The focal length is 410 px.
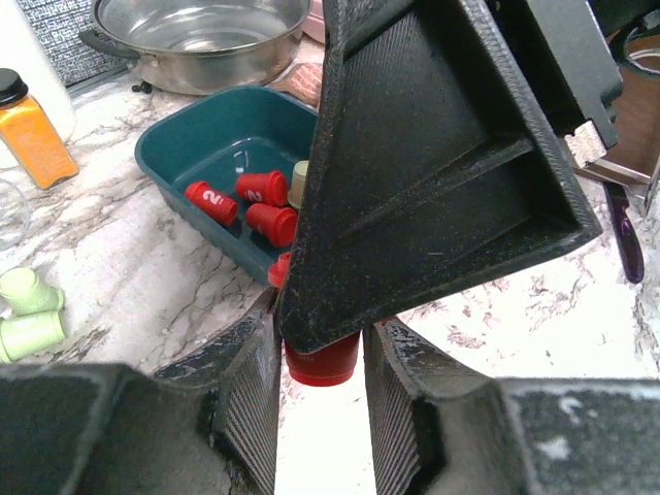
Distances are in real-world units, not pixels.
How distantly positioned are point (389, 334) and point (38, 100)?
469 millimetres

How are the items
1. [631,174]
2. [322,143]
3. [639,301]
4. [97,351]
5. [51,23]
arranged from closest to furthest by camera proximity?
1. [322,143]
2. [97,351]
3. [639,301]
4. [631,174]
5. [51,23]

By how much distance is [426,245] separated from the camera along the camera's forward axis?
99 mm

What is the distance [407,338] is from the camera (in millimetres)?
96

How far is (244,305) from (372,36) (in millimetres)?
287

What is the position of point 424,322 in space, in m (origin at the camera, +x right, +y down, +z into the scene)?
(0.079, 0.061, 0.339)

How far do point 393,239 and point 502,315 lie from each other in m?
0.29

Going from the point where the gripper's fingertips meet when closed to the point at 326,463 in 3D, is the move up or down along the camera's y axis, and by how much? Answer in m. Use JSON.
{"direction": "down", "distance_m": 0.127}

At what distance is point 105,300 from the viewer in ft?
1.11

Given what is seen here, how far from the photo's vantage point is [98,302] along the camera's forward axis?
337 millimetres

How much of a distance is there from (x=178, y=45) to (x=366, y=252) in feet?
1.98

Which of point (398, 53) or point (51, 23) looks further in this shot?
point (51, 23)

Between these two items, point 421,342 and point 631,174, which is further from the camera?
point 631,174

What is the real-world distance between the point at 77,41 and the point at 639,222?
726mm

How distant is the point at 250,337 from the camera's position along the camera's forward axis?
96mm

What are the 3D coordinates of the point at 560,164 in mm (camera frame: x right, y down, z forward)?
(45, -17, 78)

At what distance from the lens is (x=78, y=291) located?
34.3 centimetres

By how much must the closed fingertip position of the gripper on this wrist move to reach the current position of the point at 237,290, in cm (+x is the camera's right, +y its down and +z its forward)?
(-7.3, 1.8, 20.0)

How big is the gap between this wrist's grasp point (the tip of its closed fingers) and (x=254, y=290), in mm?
210

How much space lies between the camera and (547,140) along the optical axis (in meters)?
0.08

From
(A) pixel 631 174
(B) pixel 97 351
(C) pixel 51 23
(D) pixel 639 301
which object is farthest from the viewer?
(C) pixel 51 23

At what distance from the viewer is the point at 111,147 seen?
45.5cm

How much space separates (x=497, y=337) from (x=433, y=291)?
0.881 ft

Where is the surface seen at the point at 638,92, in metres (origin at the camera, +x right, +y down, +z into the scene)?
(0.289, -0.146, 0.373)

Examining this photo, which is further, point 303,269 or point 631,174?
point 631,174

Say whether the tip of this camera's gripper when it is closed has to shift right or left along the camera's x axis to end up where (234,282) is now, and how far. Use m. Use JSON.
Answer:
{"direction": "left", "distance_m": 0.077}

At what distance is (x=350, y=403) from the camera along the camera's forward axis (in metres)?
0.30
